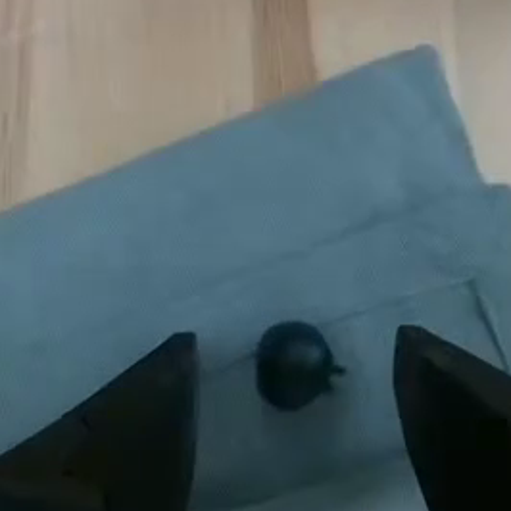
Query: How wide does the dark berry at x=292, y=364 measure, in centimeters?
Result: Looks like 1.5 cm.
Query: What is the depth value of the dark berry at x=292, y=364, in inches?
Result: 4.4 in or so.
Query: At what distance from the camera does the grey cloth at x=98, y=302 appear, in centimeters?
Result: About 11.4 cm.
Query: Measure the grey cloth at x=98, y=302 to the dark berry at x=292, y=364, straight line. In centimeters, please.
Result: Approximately 3.7 cm.
